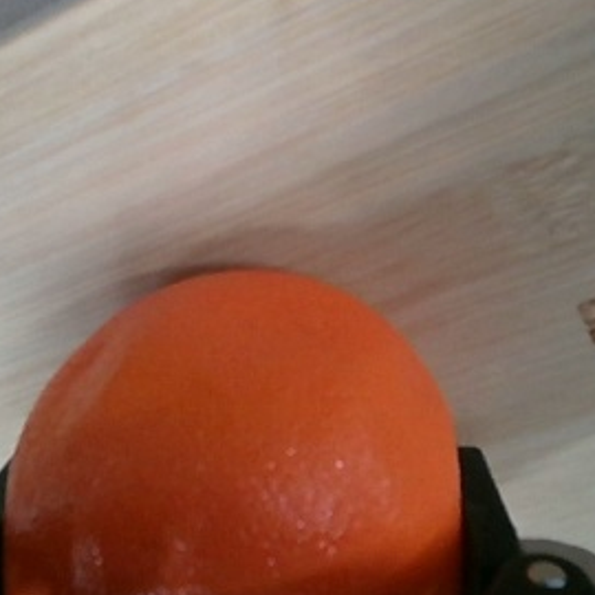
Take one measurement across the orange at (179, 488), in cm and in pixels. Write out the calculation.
True size ≈ 6.4 cm
Edge pixels: (9, 488), (459, 488)
Apparent size = 459 − 9 = 450 px
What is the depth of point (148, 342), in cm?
12.3
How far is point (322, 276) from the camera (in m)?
0.154
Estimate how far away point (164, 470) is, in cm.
10.9
